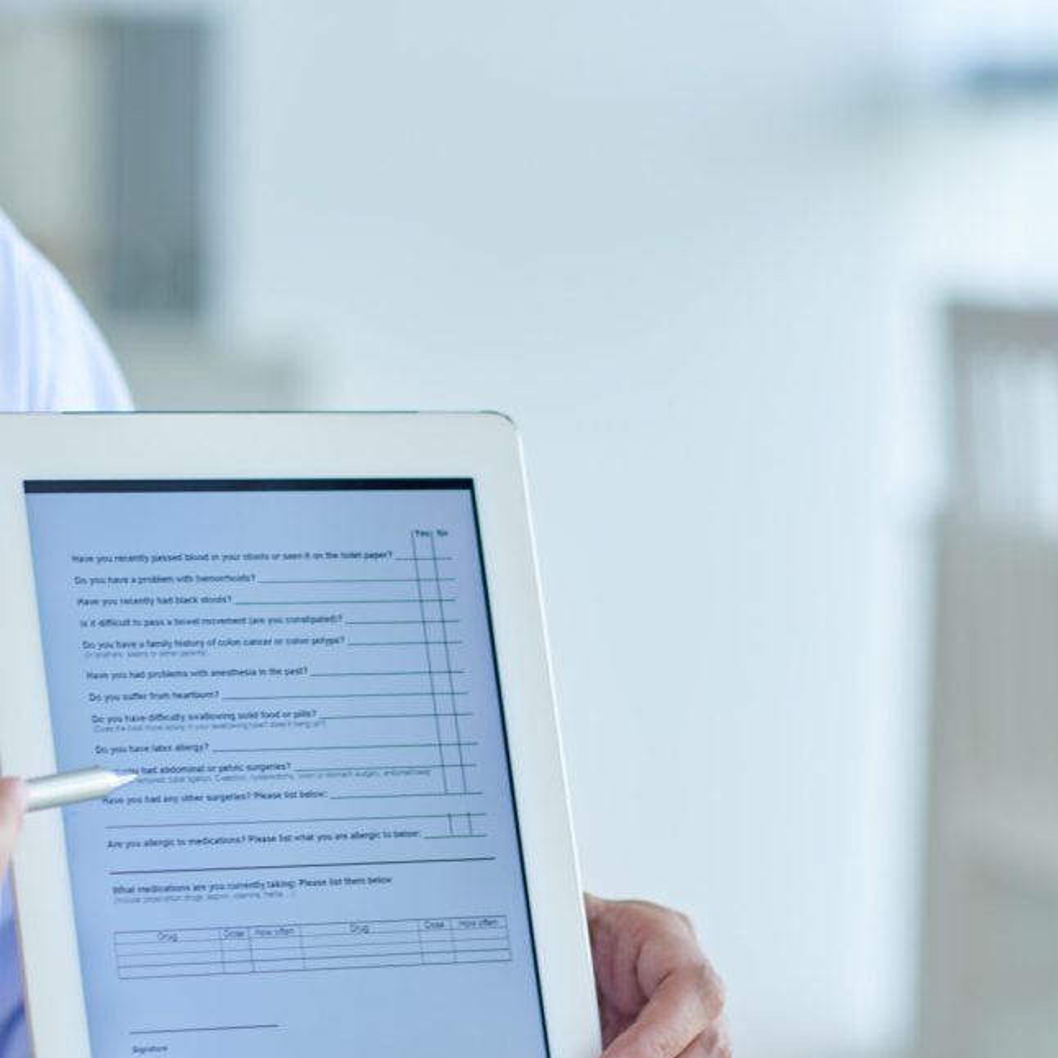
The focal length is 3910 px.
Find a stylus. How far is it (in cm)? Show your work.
Position in the image: (72, 786)
Endpoints: (27, 795), (136, 775)
Span in pixels = sqrt((136 - 27)^2 + (795 - 775)^2) = 111 px
True span ≈ 3.3 cm
Distance = focal length * true span / span in pixels = 3910 * 3.3 / 111 = 116.2 cm
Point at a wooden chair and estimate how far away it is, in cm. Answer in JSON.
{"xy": [1039, 713], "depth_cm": 397.1}
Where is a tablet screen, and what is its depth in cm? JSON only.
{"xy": [287, 800], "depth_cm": 122.8}
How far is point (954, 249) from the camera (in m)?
4.826
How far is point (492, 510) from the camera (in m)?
1.273
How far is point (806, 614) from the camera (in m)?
4.815
